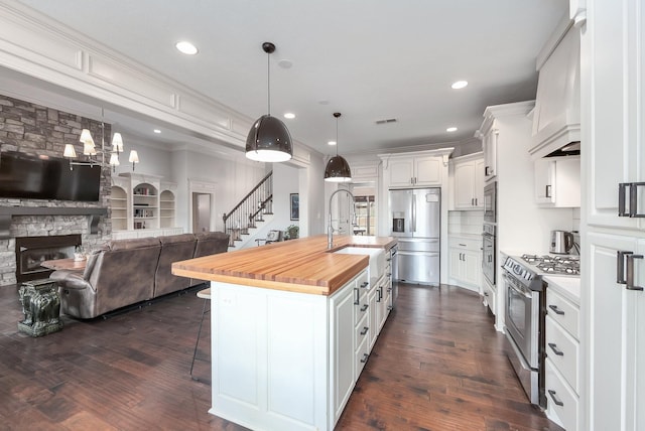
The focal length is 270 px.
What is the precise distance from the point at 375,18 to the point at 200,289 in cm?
469

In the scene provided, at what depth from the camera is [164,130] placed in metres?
6.23

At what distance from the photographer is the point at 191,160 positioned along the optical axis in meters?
7.84

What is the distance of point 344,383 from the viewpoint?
1711 mm

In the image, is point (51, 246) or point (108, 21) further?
point (51, 246)

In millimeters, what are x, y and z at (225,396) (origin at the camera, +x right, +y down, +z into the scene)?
(-629, 1169, 1735)

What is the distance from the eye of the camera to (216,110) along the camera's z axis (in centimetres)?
354

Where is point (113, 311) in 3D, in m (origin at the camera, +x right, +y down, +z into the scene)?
(-2.73, 1.26, 3.51)

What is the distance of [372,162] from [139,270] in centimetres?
485

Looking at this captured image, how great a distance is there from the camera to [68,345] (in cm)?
267

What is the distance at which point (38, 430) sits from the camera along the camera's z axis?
1635 mm

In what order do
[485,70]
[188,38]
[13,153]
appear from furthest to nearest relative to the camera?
[13,153], [485,70], [188,38]

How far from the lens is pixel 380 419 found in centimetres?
174

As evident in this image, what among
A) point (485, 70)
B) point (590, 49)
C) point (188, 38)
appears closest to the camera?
point (590, 49)

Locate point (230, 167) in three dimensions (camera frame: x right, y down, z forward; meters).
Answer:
(-3.16, -1.64, 9.19)

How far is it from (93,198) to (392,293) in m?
6.28

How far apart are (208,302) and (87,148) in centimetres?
263

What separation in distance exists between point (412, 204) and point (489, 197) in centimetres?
176

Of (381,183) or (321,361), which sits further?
(381,183)

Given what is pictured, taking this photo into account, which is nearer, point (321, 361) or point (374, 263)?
point (321, 361)

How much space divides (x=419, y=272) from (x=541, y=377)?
3322 mm

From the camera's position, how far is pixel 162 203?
773 centimetres

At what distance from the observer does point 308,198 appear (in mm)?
5973
